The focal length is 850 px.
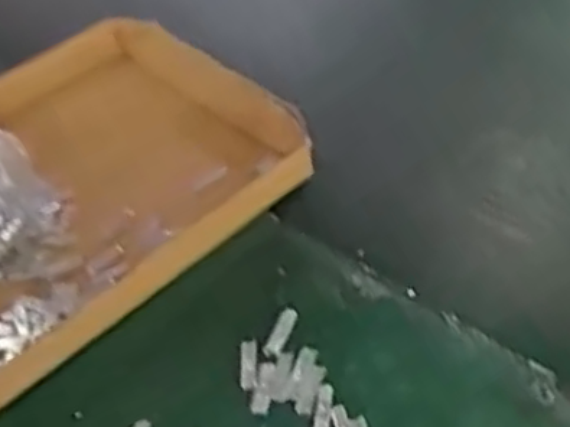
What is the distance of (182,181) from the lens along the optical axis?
60.8 centimetres

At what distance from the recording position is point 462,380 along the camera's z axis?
465 millimetres

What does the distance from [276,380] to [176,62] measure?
28.7 centimetres

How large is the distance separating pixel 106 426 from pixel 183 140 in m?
0.234

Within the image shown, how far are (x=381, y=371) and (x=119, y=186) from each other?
0.247m

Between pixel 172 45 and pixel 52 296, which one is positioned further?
pixel 172 45

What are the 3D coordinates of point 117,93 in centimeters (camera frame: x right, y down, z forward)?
(-12.4, -9.1, 66.6)

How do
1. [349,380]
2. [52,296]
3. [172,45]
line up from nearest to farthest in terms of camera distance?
[349,380] < [52,296] < [172,45]

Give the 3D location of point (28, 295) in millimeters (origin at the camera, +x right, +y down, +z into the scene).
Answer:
(-155, 50, 544)

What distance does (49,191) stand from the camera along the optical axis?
0.613 m

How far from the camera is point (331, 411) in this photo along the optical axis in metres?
0.469

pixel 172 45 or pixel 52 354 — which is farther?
pixel 172 45

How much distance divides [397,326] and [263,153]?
0.552ft

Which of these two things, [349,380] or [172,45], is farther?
[172,45]

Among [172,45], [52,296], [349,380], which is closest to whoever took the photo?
[349,380]

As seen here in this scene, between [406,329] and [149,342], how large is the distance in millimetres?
153

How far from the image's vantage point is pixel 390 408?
0.467 metres

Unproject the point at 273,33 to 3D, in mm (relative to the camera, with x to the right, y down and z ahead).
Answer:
(-17, -340, 1631)

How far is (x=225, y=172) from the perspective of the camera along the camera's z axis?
603 millimetres

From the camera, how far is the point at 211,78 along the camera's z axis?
0.650 meters

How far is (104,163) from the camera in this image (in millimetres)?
635

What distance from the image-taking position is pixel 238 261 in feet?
1.825

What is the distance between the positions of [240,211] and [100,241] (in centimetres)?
9.5
